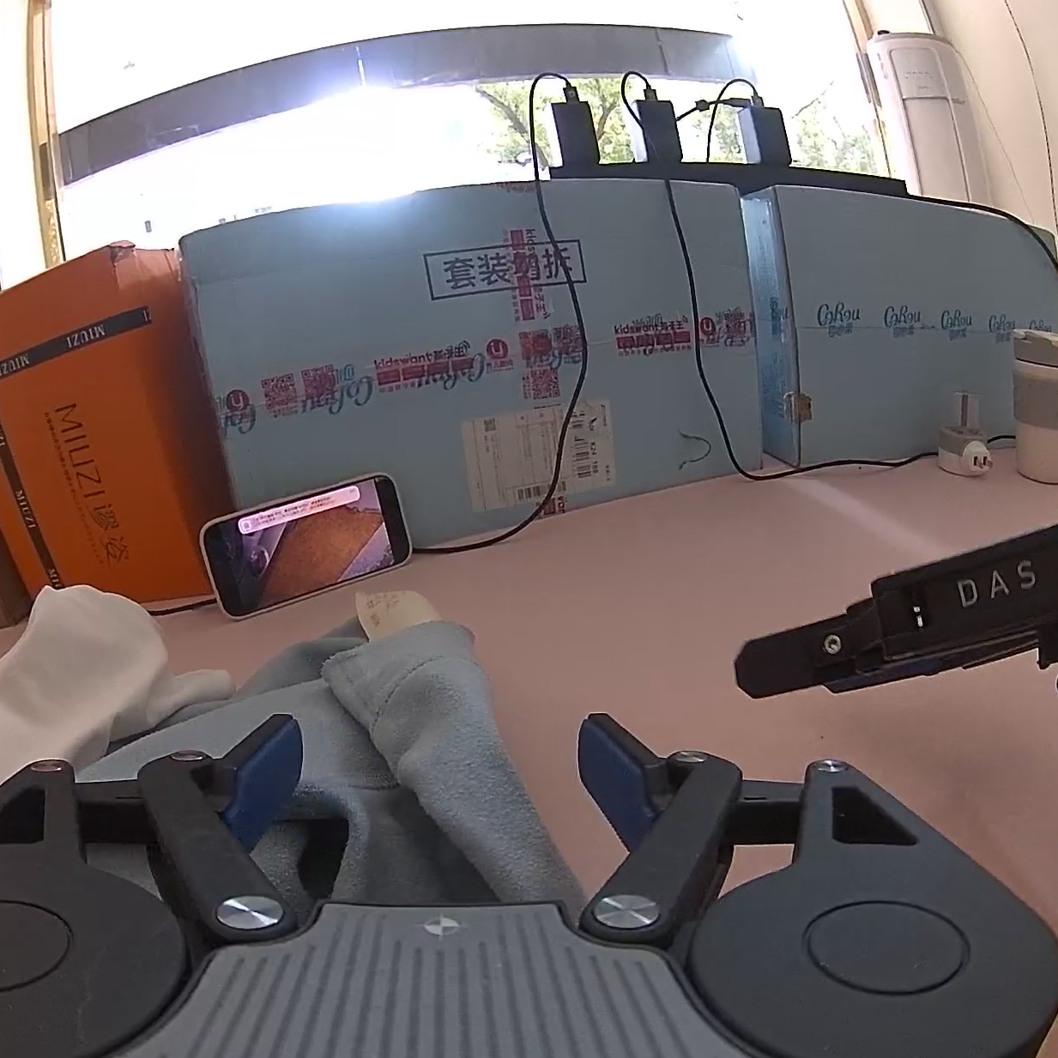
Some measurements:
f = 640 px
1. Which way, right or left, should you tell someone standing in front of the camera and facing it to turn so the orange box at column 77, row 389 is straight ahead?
Right
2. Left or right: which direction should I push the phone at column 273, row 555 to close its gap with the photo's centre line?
Right
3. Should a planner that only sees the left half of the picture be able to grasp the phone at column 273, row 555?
Yes
